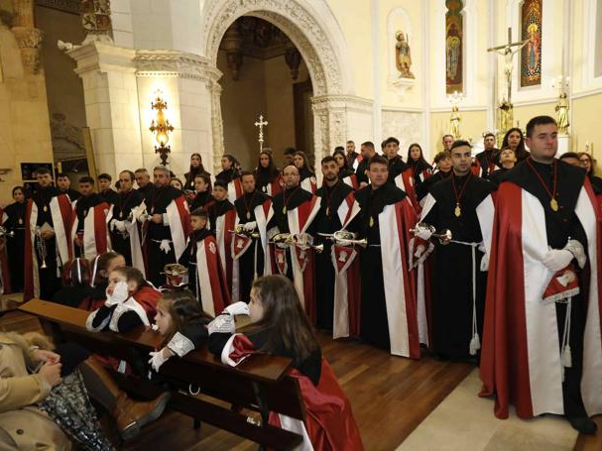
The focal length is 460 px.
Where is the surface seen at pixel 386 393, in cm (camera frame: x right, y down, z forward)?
(68, 134, 365)

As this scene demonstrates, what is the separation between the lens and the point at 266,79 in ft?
59.7

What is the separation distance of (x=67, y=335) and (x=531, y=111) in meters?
16.4

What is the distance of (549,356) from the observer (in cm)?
307

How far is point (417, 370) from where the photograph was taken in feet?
13.2

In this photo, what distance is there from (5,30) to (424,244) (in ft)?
36.3

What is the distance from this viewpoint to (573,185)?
3028 mm

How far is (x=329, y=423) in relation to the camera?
8.03 ft

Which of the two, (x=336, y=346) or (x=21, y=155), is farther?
(x=21, y=155)

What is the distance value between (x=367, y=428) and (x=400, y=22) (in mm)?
15611

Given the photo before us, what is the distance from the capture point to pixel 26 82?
35.3 feet

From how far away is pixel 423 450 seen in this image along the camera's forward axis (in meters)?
2.86

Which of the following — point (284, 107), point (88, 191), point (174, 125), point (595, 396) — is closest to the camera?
point (595, 396)

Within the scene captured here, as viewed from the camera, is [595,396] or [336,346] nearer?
[595,396]

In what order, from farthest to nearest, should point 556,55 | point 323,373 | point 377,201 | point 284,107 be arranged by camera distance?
1. point 284,107
2. point 556,55
3. point 377,201
4. point 323,373

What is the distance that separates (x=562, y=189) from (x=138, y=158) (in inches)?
296

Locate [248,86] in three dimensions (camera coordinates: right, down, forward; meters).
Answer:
(-2.04, -5.37, 17.61)

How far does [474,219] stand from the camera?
3.98 m

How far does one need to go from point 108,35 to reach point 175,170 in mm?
2661

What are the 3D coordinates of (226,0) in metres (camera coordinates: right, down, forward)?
(-1.64, -4.96, 10.02)

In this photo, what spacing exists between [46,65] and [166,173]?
316 inches

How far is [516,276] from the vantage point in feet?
10.2

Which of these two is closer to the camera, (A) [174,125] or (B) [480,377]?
(B) [480,377]
